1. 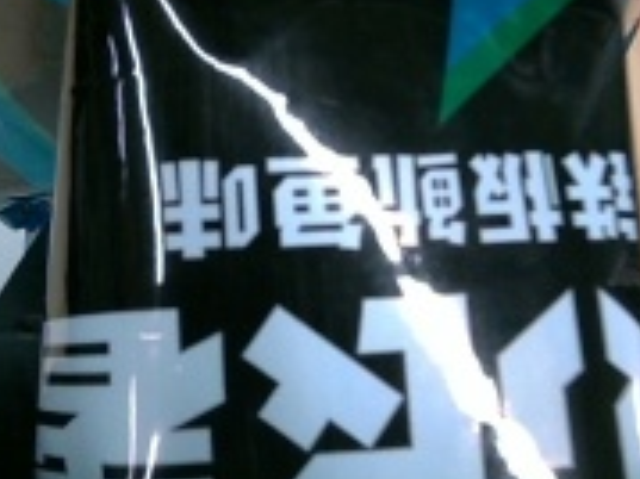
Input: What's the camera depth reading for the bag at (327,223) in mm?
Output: 64 millimetres
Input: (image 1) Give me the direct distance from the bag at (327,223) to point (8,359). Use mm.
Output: 38 millimetres
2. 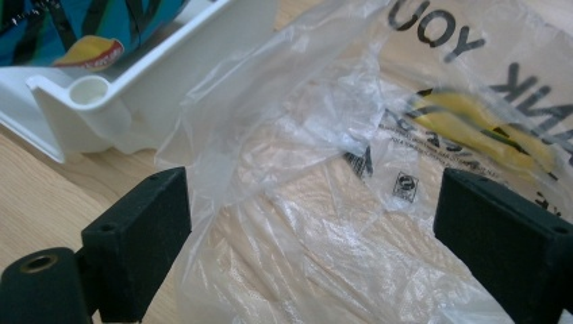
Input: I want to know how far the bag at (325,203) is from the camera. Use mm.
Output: 195 millimetres
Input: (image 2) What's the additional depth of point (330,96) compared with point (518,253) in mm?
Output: 160 millimetres
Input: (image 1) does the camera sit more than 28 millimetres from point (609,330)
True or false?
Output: true
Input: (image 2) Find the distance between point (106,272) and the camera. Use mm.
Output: 61 millimetres
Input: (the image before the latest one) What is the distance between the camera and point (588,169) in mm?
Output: 68 millimetres
